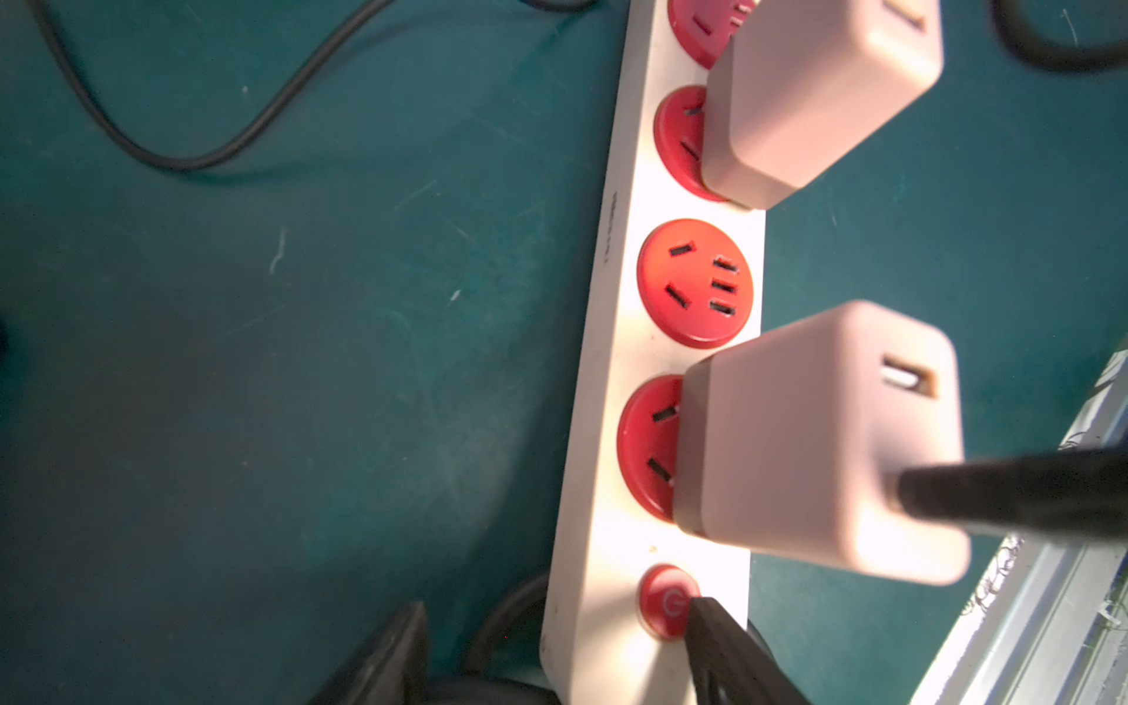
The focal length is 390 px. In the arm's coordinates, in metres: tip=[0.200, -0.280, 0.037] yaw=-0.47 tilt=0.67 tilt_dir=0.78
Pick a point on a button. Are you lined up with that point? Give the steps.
Button: pixel (664, 601)
Spot straight below the gripper: (558, 599)
Gap right in the picture ≈ 0.023 m
Gap up in the picture ≈ 0.001 m
Picture right, in the arm's axes = (cos(yaw), sin(yaw)) = (cos(-0.47), sin(-0.47)) = (0.892, -0.453)
Picture up, in the arm's axes = (-sin(yaw), cos(yaw)) = (0.453, 0.892)
Move = gap right × picture right + gap up × picture up = 0.023 × (0.892, -0.453) + 0.001 × (0.453, 0.892) = (0.021, -0.010) m
Target = tip + move = (0.200, -0.280) + (0.021, -0.010) = (0.221, -0.290) m
Length of the move = √(0.021² + (-0.010)²) = 0.023 m
Lined up (within 0.02 m)? 0.023 ≥ 0.02, so no
